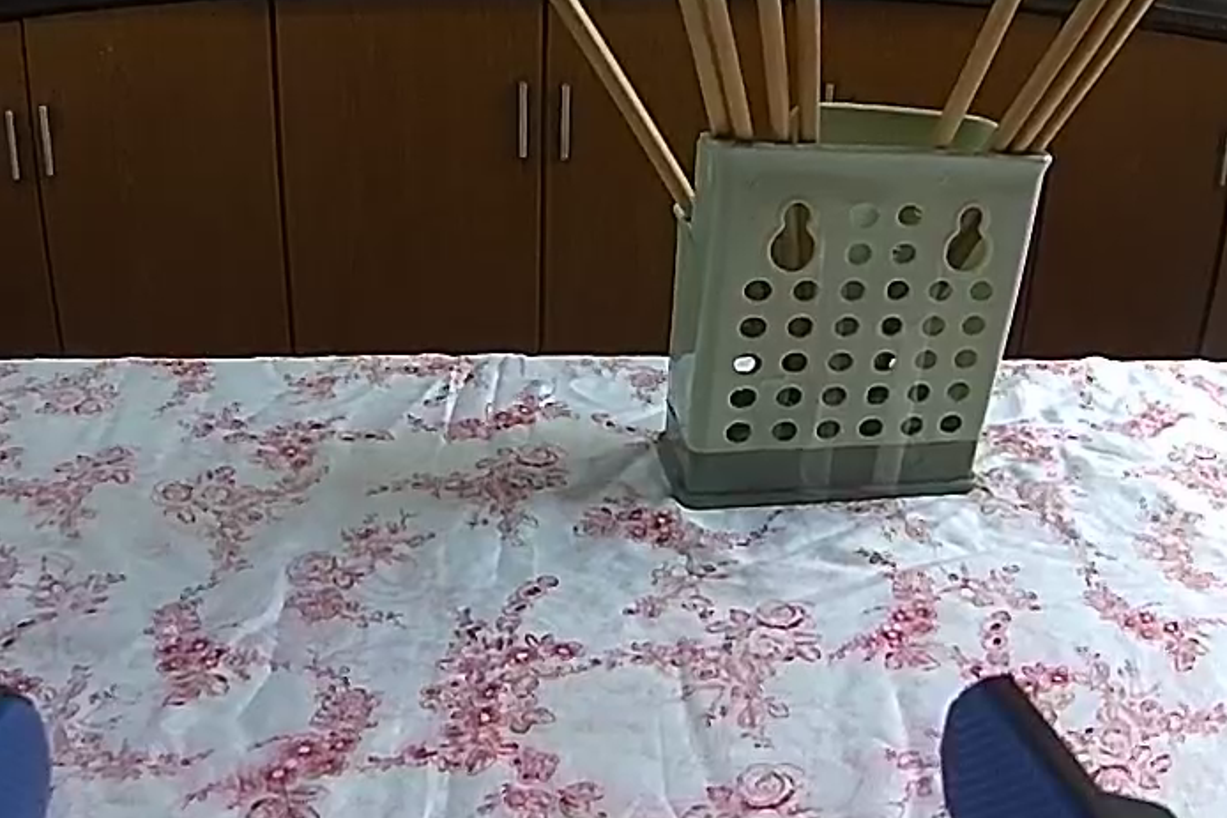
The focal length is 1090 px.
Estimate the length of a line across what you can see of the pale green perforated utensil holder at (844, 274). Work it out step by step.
True span ~ 15.8 cm
Edge pixels: (835, 499), (870, 106)
Span in pixels = sqrt((870 - 835)**2 + (499 - 106)**2) = 395 px
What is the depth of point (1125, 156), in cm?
152.4
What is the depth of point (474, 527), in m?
0.403
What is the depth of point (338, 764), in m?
0.290
